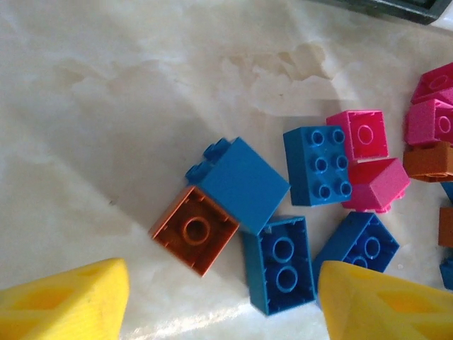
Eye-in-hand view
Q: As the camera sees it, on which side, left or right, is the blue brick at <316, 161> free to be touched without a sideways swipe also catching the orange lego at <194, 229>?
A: right
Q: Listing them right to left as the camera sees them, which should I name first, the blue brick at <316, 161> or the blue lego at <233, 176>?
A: the blue brick
